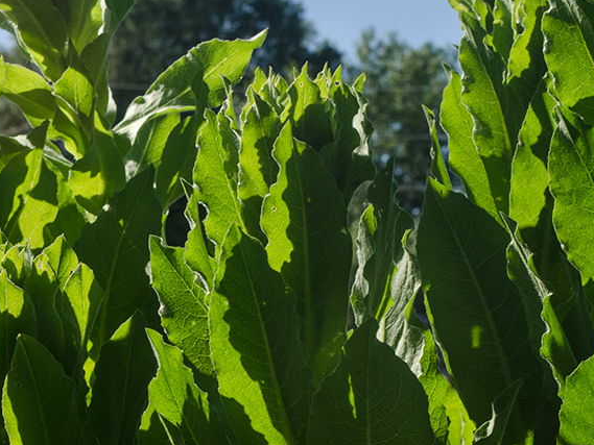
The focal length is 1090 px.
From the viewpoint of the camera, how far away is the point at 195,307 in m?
0.87

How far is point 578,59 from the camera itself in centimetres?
90

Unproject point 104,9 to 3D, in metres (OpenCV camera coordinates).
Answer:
(-0.21, -0.23, 1.15)

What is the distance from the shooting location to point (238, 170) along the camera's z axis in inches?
34.5

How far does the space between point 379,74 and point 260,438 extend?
2192 inches

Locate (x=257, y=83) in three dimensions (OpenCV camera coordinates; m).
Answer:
(-0.03, -0.12, 0.93)

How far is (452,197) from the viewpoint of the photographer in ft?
3.08

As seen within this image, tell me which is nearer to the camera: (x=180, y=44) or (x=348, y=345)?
(x=348, y=345)

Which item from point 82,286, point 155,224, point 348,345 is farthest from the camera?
point 155,224

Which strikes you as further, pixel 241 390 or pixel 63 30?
pixel 63 30

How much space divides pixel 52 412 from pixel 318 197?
0.27 metres

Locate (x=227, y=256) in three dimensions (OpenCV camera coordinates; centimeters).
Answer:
(-5, 2, 79)

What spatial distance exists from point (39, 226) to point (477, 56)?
471 millimetres

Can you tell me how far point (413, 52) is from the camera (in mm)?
57170

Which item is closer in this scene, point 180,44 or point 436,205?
point 436,205

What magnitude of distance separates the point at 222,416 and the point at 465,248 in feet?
0.86

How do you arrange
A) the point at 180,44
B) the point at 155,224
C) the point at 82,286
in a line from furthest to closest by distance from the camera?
the point at 180,44, the point at 155,224, the point at 82,286

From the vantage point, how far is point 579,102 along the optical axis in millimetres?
891

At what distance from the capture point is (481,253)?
0.96m

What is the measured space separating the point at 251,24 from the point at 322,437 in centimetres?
5115

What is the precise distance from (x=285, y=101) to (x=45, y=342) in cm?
29

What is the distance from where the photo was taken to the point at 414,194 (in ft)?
149

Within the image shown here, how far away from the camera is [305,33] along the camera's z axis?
53202mm
